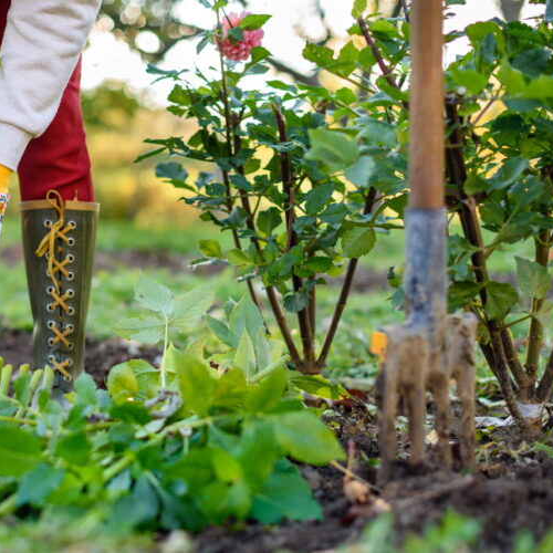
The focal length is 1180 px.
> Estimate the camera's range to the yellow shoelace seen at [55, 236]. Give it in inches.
74.8
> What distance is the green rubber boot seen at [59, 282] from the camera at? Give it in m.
1.925
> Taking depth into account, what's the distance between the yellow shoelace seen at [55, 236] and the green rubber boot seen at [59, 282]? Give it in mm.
79
